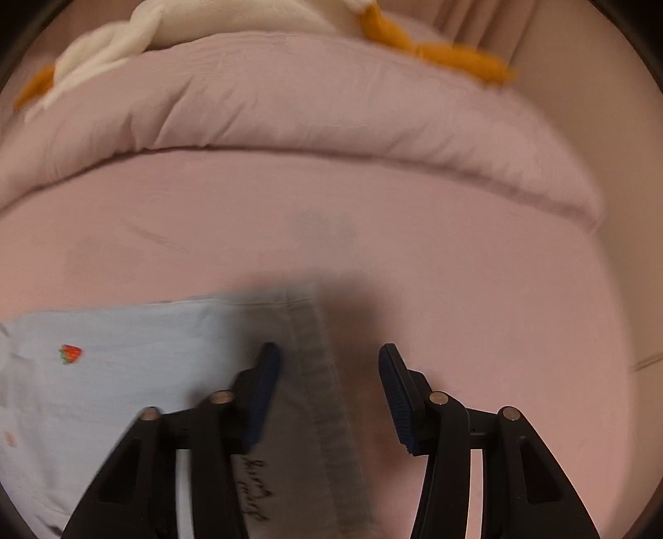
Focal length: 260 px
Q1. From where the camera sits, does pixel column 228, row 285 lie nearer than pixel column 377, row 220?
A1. yes

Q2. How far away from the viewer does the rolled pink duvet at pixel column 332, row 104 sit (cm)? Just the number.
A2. 12.8

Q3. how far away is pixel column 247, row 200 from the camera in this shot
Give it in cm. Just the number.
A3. 11.0

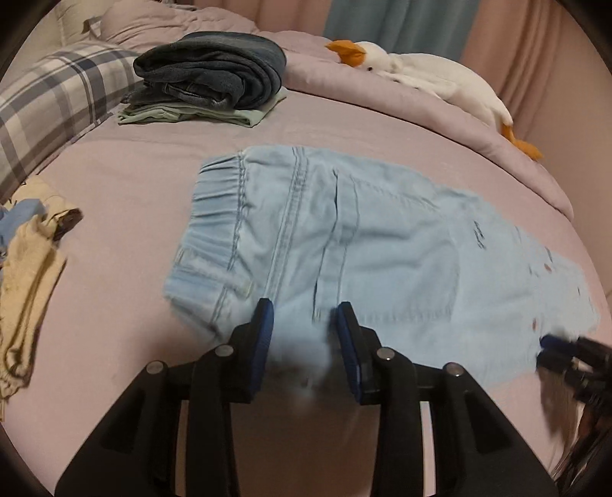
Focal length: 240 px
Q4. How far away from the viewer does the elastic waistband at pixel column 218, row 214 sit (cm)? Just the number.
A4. 13.0

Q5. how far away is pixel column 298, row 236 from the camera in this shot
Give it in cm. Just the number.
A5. 13.0

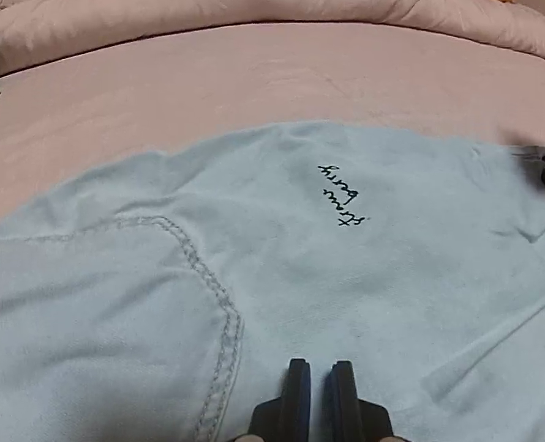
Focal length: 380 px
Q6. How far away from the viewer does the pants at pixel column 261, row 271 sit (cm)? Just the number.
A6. 14.5

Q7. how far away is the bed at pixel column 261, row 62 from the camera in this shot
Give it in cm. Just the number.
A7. 31.3

